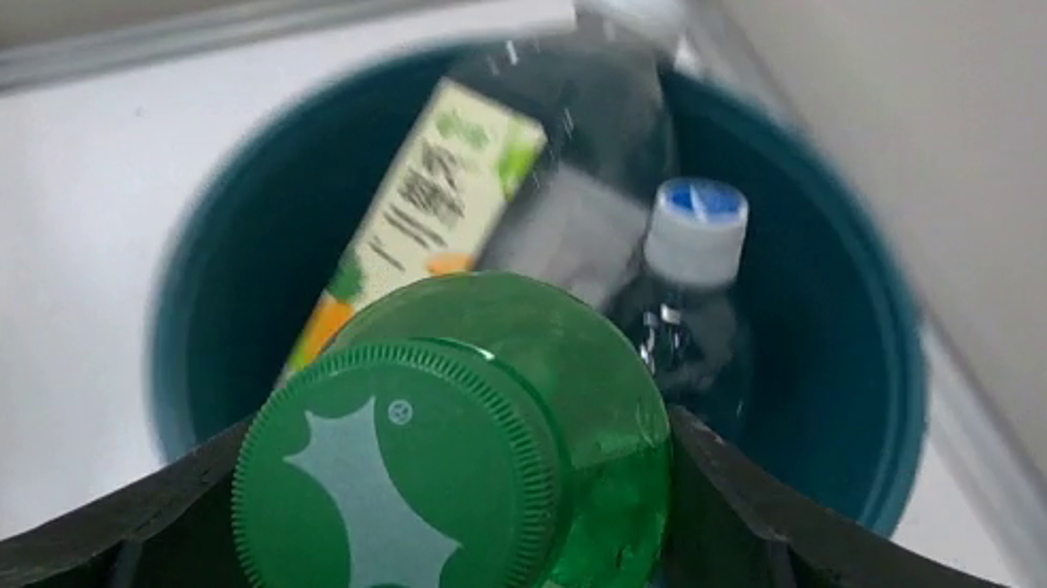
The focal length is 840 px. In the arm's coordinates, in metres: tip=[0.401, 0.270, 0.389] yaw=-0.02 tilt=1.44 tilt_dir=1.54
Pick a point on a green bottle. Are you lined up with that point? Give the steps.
Green bottle: pixel (449, 491)
Where the gripper would land if lowered vertically: (476, 421)
Offset right in the picture ≈ -0.004 m
Offset up in the picture ≈ -0.035 m
Picture right, in the arm's axes = (cos(yaw), sin(yaw)) = (cos(-0.02), sin(-0.02)) = (1.000, -0.020)
Picture up, in the arm's axes = (-sin(yaw), cos(yaw)) = (0.020, 1.000)
Move = offset right × picture right + offset up × picture up = -0.004 × (1.000, -0.020) + (-0.035) × (0.020, 1.000) = (-0.005, -0.035) m
Goal = tip + move = (0.401, 0.270) + (-0.005, -0.035) = (0.396, 0.235) m
Distance to move = √((-0.005)² + (-0.035)²) = 0.035 m
Lined up (within 0.02 m)? 0.035 ≥ 0.02, so no
